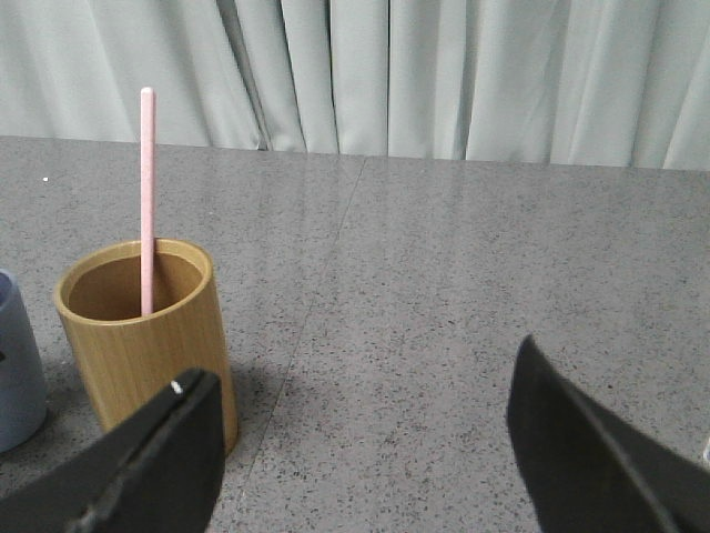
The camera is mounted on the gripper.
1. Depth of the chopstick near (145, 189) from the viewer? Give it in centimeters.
30.5 centimeters from the camera.
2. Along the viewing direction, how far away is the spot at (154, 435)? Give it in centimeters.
The camera is 8.5 centimeters from the spot at (154, 435).
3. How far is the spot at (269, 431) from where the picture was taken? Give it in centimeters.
37.0 centimeters, roughly.
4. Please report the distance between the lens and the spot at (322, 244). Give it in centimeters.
It's 57.8 centimeters away.
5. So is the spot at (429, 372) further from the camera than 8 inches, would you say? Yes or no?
yes
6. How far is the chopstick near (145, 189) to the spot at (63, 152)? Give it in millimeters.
My estimate is 589 millimeters.
